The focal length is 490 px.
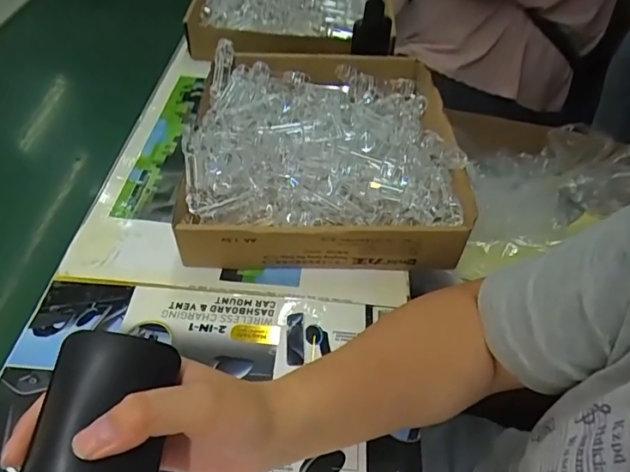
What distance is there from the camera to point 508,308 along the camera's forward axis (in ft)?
1.166

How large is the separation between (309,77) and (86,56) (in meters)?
0.926

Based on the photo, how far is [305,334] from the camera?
0.438m

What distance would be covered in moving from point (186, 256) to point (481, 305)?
267mm

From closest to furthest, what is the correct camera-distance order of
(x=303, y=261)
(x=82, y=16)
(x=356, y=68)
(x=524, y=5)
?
1. (x=303, y=261)
2. (x=356, y=68)
3. (x=524, y=5)
4. (x=82, y=16)

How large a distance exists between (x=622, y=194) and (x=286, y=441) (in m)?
0.651

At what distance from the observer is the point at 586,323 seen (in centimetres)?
29.9

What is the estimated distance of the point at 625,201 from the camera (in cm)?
70.7

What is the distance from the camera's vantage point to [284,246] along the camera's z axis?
1.503 ft

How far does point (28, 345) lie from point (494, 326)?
380 mm

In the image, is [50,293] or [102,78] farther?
[102,78]

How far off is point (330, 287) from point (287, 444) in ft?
0.665

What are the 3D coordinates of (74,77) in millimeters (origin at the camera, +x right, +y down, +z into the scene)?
(-658, -433, 1344)

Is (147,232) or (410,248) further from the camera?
(147,232)

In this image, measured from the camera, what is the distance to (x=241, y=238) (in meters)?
0.446

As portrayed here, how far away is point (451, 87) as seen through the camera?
95.3cm

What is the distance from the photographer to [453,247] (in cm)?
46.0

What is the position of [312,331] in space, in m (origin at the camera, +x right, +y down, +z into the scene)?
(-0.002, 0.085, 0.439)

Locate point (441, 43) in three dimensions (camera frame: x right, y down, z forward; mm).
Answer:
(237, -361, 921)

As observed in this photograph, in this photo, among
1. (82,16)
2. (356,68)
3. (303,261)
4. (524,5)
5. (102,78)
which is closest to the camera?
(303,261)

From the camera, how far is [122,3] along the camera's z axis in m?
1.180

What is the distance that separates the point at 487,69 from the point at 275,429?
799mm

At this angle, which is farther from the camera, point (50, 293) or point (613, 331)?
point (50, 293)
